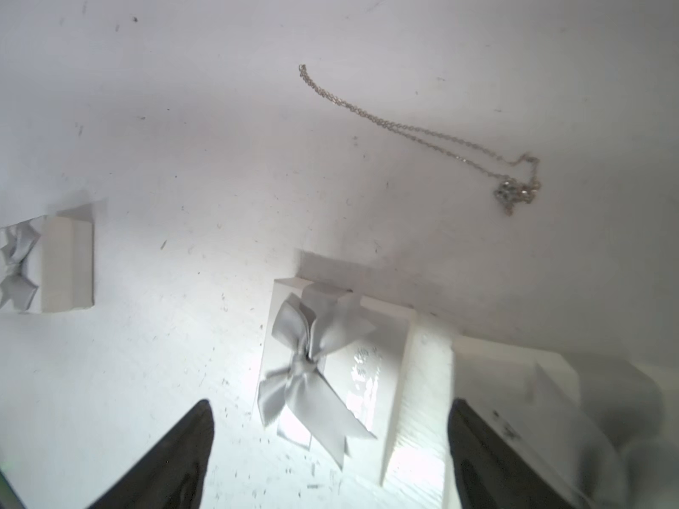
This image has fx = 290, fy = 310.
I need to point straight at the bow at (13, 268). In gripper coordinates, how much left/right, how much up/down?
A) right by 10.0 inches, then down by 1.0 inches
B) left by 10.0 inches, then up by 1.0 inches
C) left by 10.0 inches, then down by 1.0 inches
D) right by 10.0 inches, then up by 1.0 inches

C) left by 10.0 inches, then down by 1.0 inches

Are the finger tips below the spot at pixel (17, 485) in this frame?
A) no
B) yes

A) no

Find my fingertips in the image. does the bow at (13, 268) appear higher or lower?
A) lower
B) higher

B) higher

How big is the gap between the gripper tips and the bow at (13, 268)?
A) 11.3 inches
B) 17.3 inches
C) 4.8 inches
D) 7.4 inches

A) 11.3 inches

